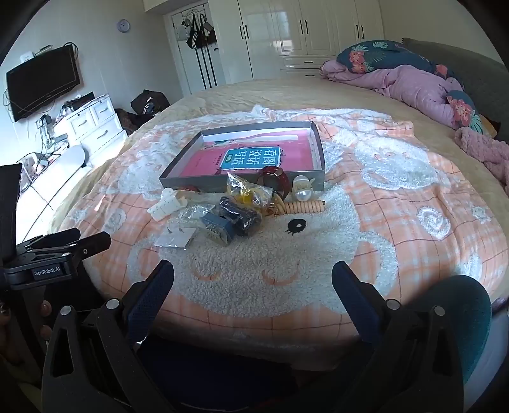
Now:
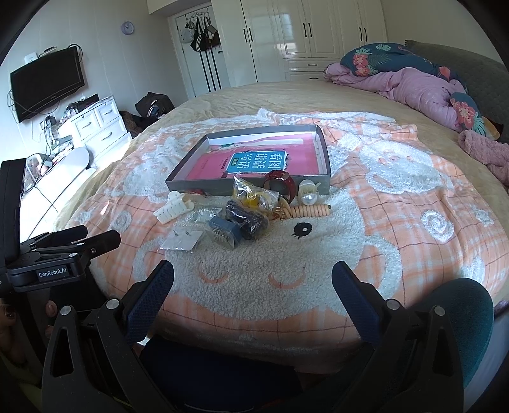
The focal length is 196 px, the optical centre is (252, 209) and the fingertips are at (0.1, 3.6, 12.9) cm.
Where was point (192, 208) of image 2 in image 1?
[186, 205]
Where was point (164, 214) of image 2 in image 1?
[158, 211]
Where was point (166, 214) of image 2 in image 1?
[159, 212]
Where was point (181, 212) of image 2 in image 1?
[175, 208]
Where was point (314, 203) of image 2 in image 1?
[308, 199]
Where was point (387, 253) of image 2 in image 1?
[382, 250]
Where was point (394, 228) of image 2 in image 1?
[390, 225]
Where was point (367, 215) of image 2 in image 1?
[362, 211]
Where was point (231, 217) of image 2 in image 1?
[225, 214]
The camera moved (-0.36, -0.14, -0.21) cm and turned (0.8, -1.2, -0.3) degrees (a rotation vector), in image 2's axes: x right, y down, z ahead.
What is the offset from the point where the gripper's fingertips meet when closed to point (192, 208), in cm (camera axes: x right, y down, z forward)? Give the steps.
In image 1: (186, 205)
Lens distortion: small
Corrected for the turn = (186, 205) rotated by (-0.8, 1.2, 0.3) degrees = (191, 207)
Shift in x = 191 - 192 = -1 px, too small to triangulate
Estimated depth: about 30.3 cm
Right of the camera: about -9.6 cm
Down from the camera: about 0.0 cm
From the fingertips = (right, down, depth) - fingertips = (-9.6, 0.0, 30.3) - (0.1, 3.6, 12.9) = (-9.7, -3.6, 17.4) cm
Between the fingers? no
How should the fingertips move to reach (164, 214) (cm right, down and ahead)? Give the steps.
In image 1: (158, 211)
Lens distortion: small
Corrected for the turn = (158, 211) rotated by (-0.8, 1.2, 0.3) degrees = (163, 213)
Shift in x = 163 - 164 = -1 px, too small to triangulate
Estimated depth: about 30.5 cm
Right of the camera: about -14.8 cm
Down from the camera: about 0.9 cm
From the fingertips = (right, down, depth) - fingertips = (-14.8, 0.9, 30.5) - (0.1, 3.6, 12.9) = (-14.9, -2.7, 17.6) cm
Between the fingers? no
